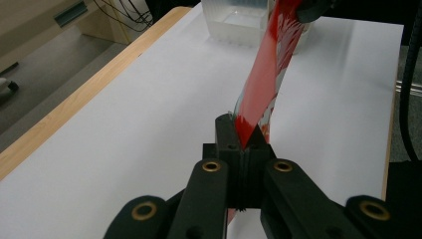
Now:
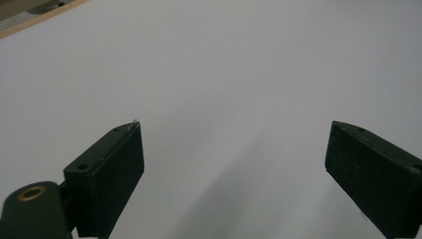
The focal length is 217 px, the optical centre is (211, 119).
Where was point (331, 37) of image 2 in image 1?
[281, 138]
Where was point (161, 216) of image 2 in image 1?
out of view
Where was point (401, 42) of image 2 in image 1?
[329, 136]
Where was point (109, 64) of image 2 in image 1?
[111, 198]
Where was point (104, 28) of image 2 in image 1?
[93, 153]
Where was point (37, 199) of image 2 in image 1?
on the gripper
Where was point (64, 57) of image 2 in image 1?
[67, 195]
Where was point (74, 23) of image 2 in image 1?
[63, 150]
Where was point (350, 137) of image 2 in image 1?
on the gripper
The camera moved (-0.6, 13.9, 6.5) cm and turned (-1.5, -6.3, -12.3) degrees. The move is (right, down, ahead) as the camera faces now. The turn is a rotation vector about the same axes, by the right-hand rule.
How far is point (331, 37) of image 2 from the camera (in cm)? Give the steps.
Same point in image 1: (281, 138)
Lens distortion: small
Without the rotation = (281, 138) rotated by (1.5, 6.3, 12.3) degrees = (303, 151)
Shift in y = 151 - 37 = 114 px
Pixels from centre = 151 - 119 = 32 px
Depth = (focal length × move down - pixels from centre × move ahead) / shift = (217 × 13.9 - 32 × 6.5) / 114 = (3016.3 - 208) / 114 = 2808.3 / 114 = 24.6 cm
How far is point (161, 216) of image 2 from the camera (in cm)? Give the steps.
Same point in image 1: out of view, so can't triangulate
Depth by eye ≈ 14.4 cm
